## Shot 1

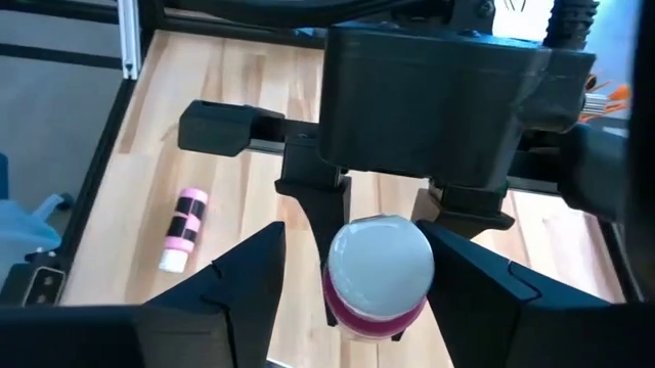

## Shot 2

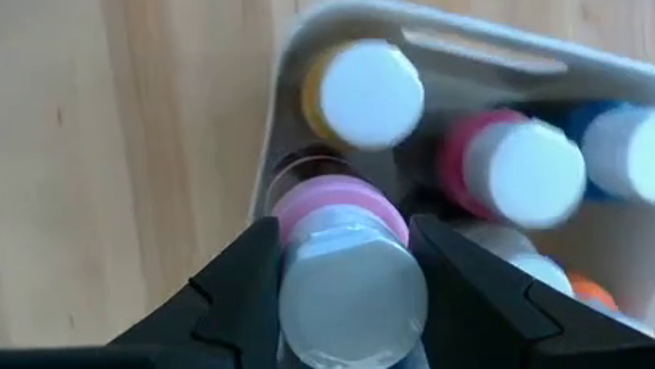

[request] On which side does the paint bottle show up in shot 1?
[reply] left
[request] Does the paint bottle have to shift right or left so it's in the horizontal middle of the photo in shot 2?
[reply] left
